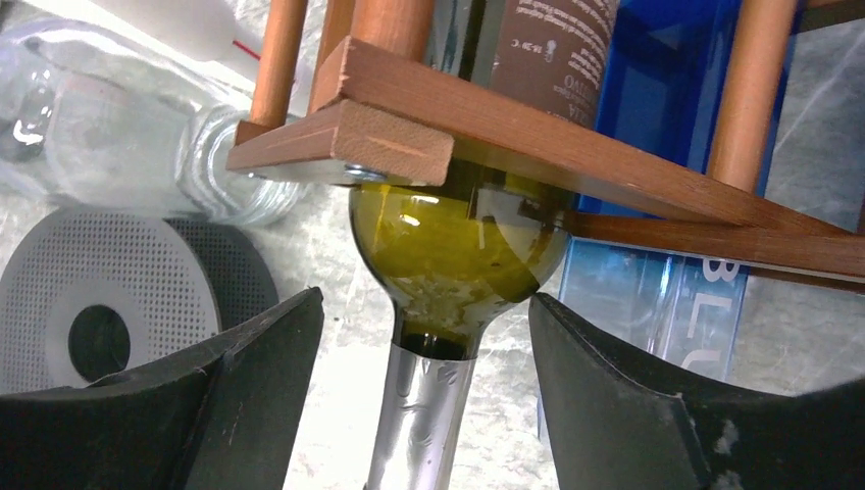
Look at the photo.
If the gripper were moved 1.7 inches forward, would its fingertips stop short of the grey perforated disc at <106, 259>?
[A] Yes
[B] No
[A] Yes
Which horizontal direction does the grey perforated disc at <106, 259> take toward the brown wooden wine rack at <398, 117> in this image, right or left?
[A] right
[B] left
[A] right
If the grey perforated disc at <106, 259> were slid to the brown wooden wine rack at <398, 117>, which way would it move in the image, down or up?
[A] up
[B] down
[A] up
